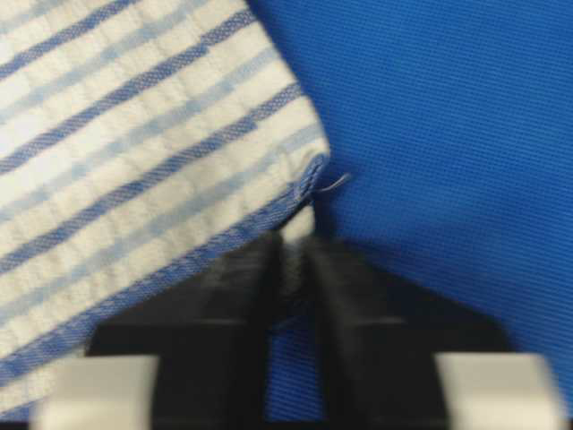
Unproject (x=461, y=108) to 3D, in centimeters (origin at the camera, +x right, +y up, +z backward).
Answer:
(5.4, 3.4, -17.5)

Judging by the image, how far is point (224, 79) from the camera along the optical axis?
0.17 meters

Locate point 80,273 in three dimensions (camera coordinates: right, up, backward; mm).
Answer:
(-61, -15, -175)

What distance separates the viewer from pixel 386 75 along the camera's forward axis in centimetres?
17.8

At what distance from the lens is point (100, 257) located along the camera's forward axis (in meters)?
0.18

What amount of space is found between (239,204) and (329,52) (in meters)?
0.06

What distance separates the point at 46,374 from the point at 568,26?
19.0 centimetres

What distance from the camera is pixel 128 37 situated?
0.577ft

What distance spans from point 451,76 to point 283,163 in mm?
58

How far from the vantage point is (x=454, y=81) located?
17.7 cm

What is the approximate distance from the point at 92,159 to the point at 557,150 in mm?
140

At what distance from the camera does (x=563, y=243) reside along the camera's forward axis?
16.7 cm

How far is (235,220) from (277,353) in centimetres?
4.2

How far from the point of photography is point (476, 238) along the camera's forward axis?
16.8cm

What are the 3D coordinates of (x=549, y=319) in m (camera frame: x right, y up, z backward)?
(0.074, -0.027, -0.163)

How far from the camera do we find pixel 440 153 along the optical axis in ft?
0.57

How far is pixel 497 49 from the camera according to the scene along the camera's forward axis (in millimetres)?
178

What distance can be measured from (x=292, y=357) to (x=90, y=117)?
0.306 ft
